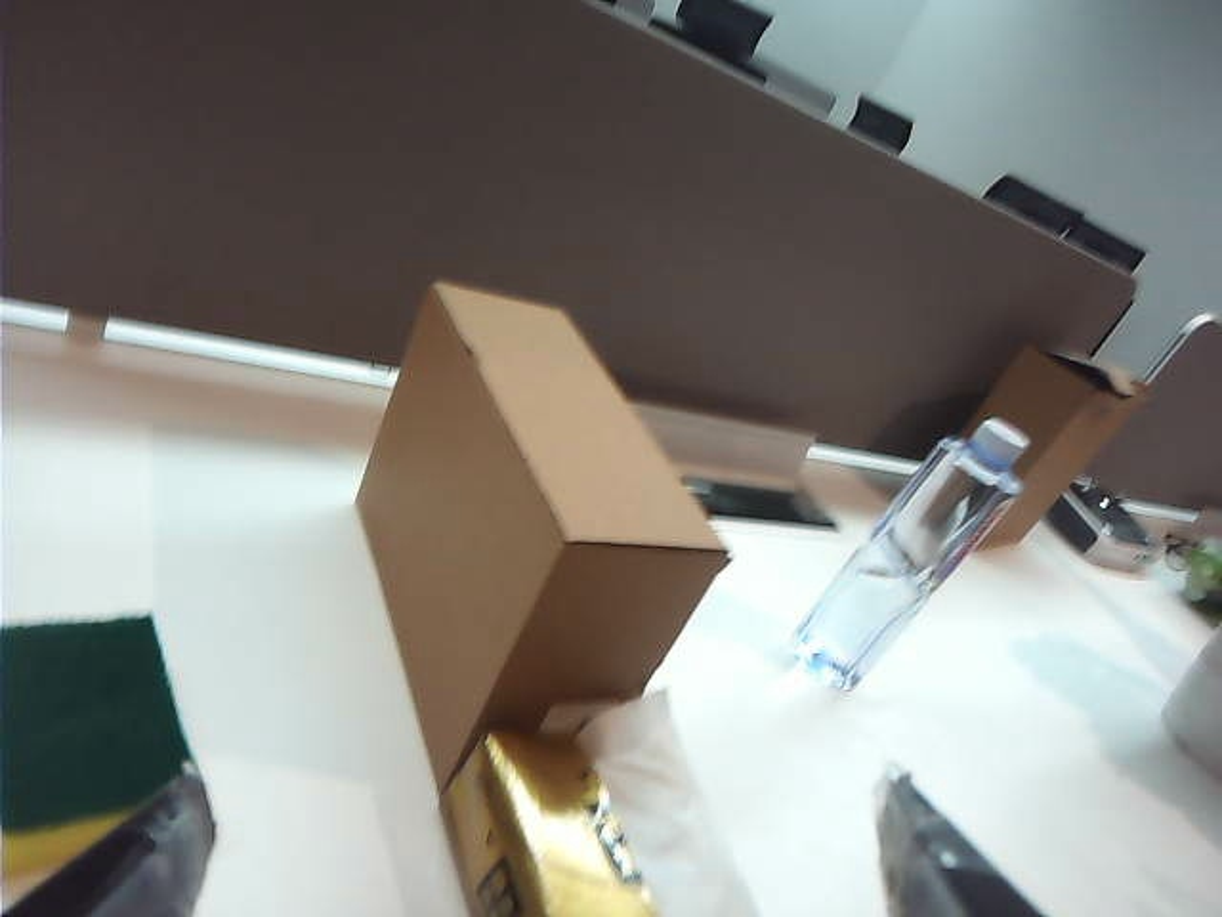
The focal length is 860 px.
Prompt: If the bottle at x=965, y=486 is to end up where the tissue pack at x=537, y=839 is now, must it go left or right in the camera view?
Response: left

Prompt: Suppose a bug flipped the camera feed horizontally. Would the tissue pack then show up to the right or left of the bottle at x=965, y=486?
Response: right

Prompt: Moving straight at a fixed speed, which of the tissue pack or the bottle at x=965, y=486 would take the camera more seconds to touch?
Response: the bottle

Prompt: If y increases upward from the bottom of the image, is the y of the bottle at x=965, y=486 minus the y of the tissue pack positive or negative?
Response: positive

